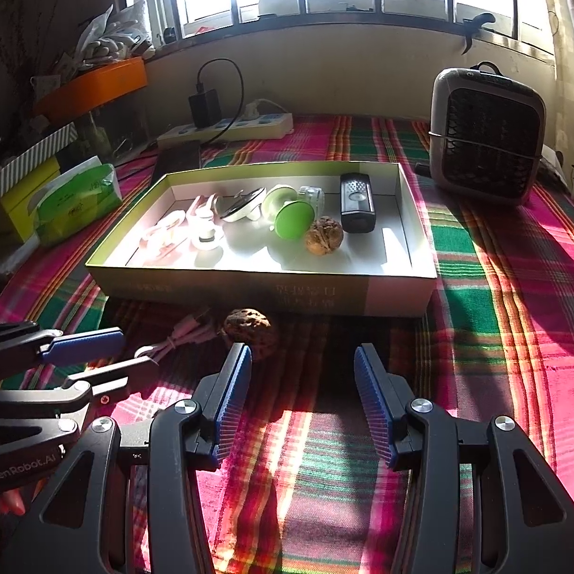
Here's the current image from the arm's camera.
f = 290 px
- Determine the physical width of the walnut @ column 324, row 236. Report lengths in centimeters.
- roughly 2.4 centimeters
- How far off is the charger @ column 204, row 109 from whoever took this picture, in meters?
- Depth: 0.422 meters.
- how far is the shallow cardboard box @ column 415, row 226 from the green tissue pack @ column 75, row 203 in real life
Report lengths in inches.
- It's about 14.9 inches.
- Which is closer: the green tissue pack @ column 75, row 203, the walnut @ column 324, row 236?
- The walnut is nearer the lens.
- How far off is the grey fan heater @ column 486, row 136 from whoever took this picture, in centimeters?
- Looks like 20.2 centimeters.
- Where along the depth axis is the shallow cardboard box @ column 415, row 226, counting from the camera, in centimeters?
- That's 18.6 centimeters.
